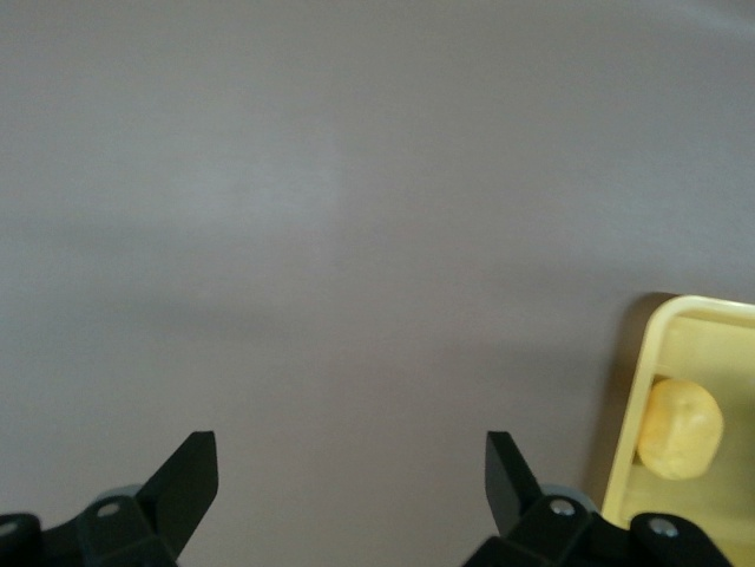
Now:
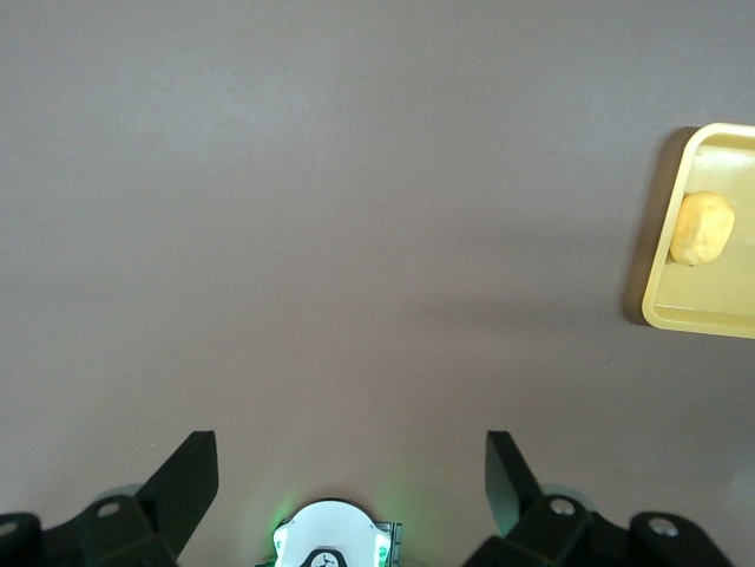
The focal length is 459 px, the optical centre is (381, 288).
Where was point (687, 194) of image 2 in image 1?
[657, 377]
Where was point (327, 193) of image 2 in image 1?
[208, 336]
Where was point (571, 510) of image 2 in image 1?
on the gripper
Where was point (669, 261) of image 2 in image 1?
[637, 463]
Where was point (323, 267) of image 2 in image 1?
[201, 420]
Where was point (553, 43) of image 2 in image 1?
[474, 182]
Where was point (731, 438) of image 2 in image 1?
out of view
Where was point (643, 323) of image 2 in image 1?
hidden
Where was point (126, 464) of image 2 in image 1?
out of view
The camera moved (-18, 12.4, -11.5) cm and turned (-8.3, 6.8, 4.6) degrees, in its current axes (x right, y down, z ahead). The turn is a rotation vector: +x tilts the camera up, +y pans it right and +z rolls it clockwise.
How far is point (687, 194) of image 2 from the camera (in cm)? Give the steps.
In image 1: (657, 377)
Lens distortion: small
Without the rotation = (657, 377) rotated by (8.3, -6.8, -4.6) degrees = (587, 288)
Parallax in x = 587 - 687 = -100 px
Pixels from centre = 587 - 381 = 206 px
Depth = (focal length · move right - pixels from centre · move ahead) / parallax = (459 · (-18) - 206 · (-11.5)) / (-100) = (-8262 - (-2369)) / (-100) = -5893 / (-100) = 58.9 cm
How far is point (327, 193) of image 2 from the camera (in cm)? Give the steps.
In image 1: (208, 336)
Lens distortion: small
Without the rotation = (208, 336) rotated by (8.3, -6.8, -4.6) degrees = (146, 287)
Parallax in x = 146 - 327 = -181 px
Pixels from centre = 146 - 381 = -235 px
Depth = (focal length · move right - pixels from centre · move ahead) / parallax = (459 · (-18) - (-235) · (-11.5)) / (-181) = (-8262 - 2702.5) / (-181) = -10964.5 / (-181) = 60.6 cm
